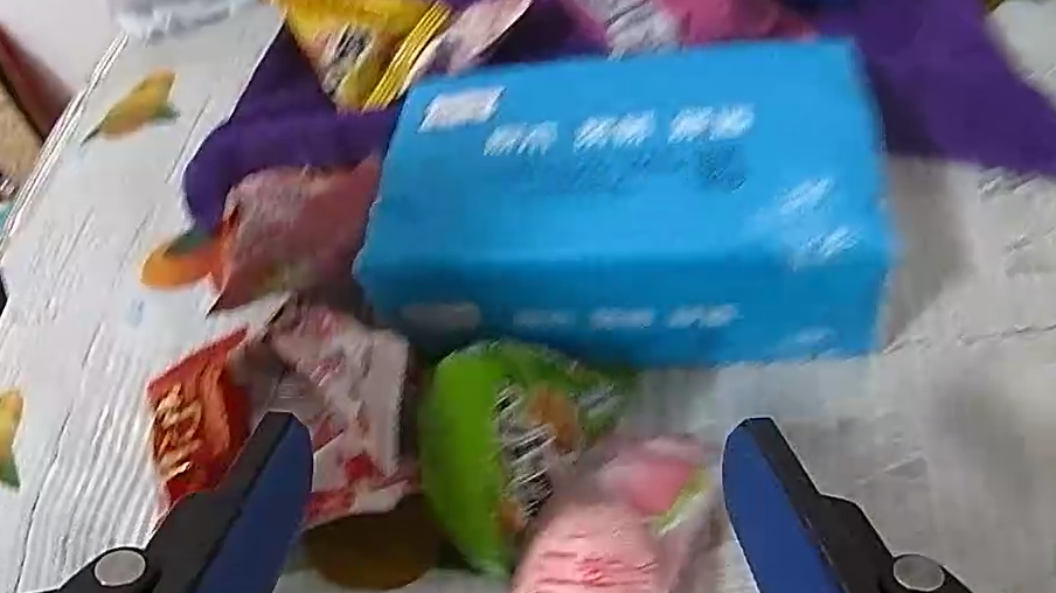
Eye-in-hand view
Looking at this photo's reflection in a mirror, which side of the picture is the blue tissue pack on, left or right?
Left

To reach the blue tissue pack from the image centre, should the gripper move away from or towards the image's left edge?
Away from

